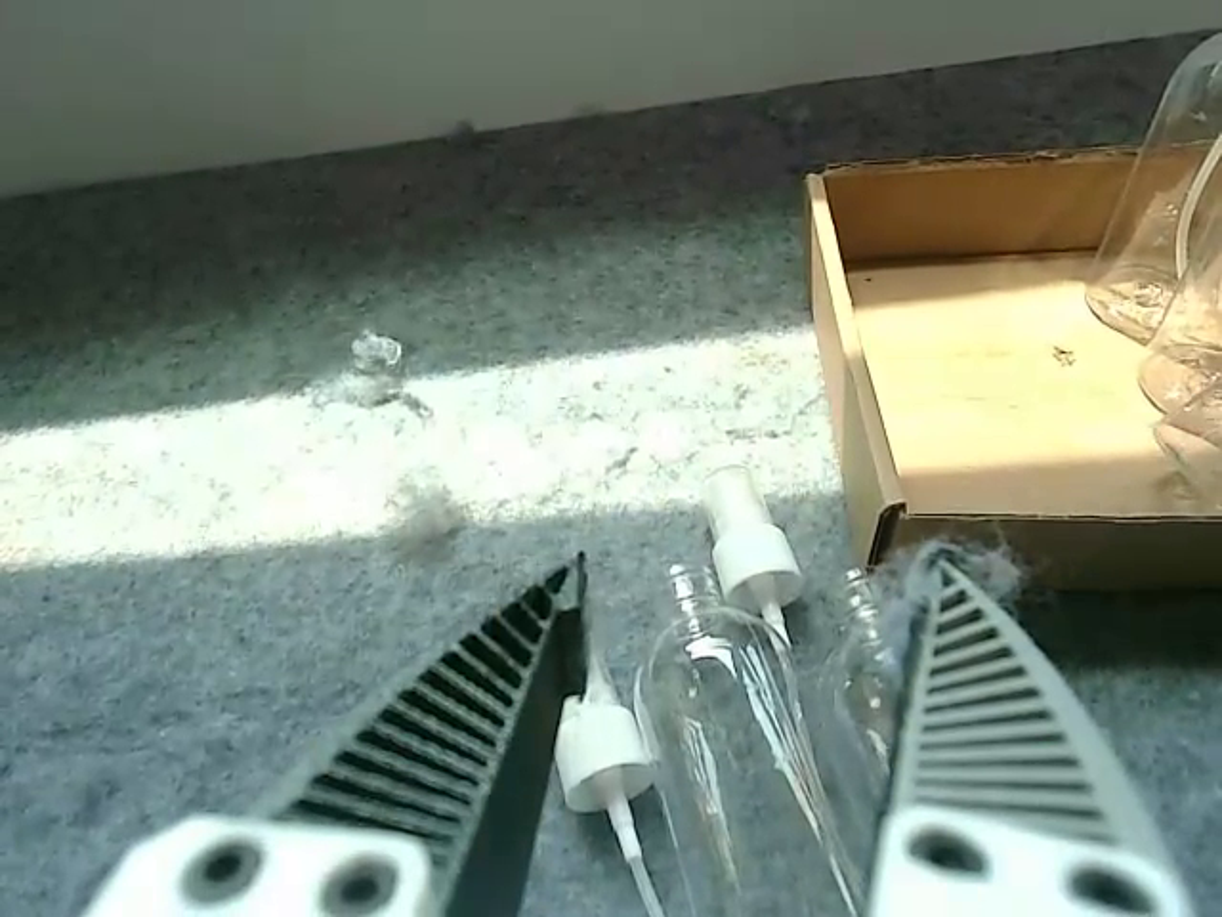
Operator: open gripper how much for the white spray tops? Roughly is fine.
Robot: Around 2 centimeters.
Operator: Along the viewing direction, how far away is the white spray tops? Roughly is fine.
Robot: Around 24 centimeters.
